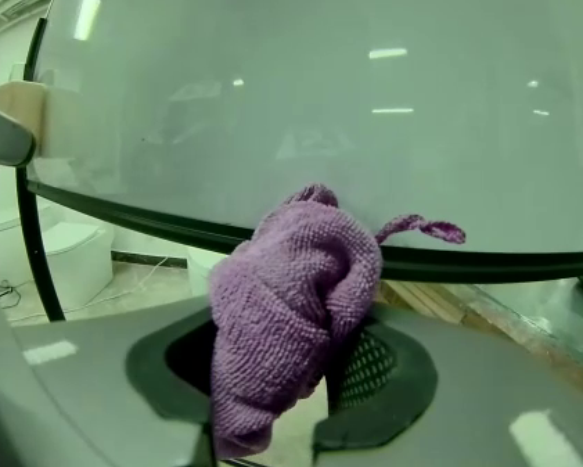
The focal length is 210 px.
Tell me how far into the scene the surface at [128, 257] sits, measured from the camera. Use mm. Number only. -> 1394
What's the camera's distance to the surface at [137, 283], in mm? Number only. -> 1254
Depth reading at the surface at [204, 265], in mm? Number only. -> 845
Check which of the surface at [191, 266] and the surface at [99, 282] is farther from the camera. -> surface at [99, 282]
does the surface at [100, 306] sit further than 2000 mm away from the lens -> No.
